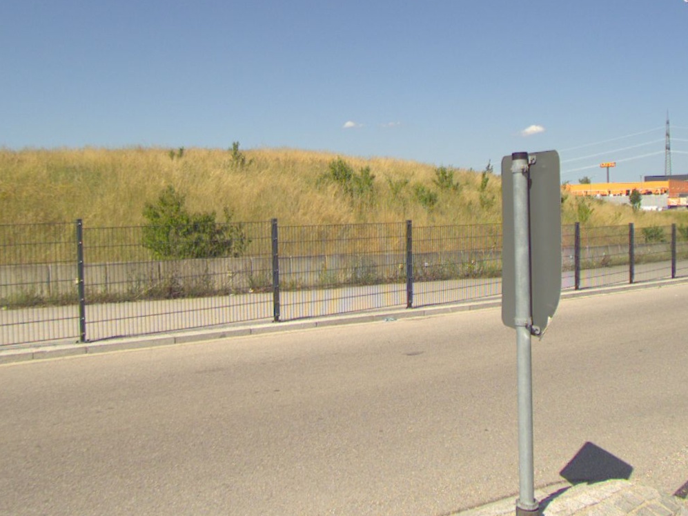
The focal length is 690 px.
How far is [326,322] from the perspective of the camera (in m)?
9.24

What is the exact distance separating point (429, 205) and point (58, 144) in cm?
1490

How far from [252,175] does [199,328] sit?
17.7 meters

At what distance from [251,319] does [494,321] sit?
3.41 m

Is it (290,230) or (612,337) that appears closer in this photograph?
(612,337)

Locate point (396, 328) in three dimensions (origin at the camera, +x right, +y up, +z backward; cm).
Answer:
(67, -88, -903)

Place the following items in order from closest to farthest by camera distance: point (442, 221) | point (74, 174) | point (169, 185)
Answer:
1. point (169, 185)
2. point (74, 174)
3. point (442, 221)

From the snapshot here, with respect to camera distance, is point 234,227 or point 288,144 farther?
point 288,144

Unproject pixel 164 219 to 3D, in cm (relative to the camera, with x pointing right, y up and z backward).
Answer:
(-397, 83, -1499)

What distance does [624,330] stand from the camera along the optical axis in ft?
30.5

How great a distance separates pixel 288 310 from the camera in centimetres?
1089

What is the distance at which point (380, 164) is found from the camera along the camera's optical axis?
3608 cm

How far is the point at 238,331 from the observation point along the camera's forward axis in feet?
27.4

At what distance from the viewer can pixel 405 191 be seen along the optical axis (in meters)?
27.8

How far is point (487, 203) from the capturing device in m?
32.8

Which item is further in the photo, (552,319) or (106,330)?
(552,319)

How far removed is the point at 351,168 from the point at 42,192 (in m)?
19.1

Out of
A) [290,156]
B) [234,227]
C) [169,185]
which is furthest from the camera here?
[290,156]

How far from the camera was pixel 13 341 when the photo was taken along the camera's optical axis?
7.99 m

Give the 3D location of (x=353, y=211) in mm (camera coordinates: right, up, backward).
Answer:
(331, 1581, -23822)

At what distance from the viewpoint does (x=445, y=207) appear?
100 ft

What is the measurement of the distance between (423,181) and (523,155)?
103 feet

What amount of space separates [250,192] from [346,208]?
11.2ft
